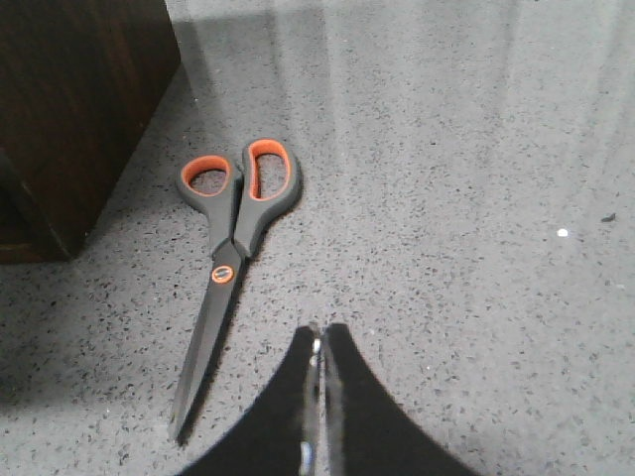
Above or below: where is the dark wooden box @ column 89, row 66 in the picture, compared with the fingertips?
The dark wooden box @ column 89, row 66 appears above the fingertips in the picture.
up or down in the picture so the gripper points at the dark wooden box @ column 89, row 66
It's up.
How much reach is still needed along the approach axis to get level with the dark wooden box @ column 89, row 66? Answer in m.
0.211 m or so.
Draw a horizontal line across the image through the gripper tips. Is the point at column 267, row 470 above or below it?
In the image, the point at column 267, row 470 is below the gripper tips.
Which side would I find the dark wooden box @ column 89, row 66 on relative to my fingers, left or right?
Looks like left.
